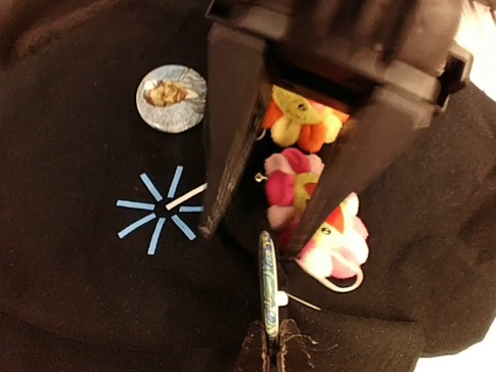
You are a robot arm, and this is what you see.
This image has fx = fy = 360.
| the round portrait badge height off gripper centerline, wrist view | Up 3.0 cm |
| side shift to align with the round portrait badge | Left 5.5 cm |
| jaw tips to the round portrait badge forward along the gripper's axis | 13.1 cm |
